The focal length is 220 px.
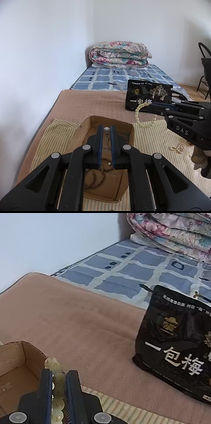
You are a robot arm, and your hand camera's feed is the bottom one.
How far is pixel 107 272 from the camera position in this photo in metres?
0.764

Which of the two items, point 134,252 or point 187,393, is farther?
point 134,252

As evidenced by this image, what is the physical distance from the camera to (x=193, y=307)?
330mm

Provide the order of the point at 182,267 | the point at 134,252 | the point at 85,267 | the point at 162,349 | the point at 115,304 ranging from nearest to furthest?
the point at 162,349
the point at 115,304
the point at 85,267
the point at 182,267
the point at 134,252

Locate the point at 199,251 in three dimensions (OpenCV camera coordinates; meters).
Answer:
(0.470, -0.312, 0.959)

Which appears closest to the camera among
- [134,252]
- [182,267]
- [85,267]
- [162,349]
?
[162,349]

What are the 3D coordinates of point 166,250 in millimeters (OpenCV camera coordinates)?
(311, -328, 1018)

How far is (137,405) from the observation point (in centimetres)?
33.0

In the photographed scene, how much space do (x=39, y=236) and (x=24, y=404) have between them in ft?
2.041

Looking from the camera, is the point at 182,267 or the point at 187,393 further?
the point at 182,267

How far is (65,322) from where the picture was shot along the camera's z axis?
1.579ft

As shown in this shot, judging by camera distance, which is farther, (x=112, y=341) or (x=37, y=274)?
(x=37, y=274)

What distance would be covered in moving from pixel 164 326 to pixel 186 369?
0.080 meters

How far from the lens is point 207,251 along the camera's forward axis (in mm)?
936

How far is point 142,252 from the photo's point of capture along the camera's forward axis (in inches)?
37.86

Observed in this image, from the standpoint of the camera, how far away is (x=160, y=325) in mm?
358

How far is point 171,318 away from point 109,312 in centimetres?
20.6

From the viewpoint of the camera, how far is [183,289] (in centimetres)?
70.5

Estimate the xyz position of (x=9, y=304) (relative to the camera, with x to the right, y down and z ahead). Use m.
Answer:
(-0.236, -0.034, 0.506)

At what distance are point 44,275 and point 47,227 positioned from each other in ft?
0.530

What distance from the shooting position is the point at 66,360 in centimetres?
39.0

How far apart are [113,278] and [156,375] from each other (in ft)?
1.361

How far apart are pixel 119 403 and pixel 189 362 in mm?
134
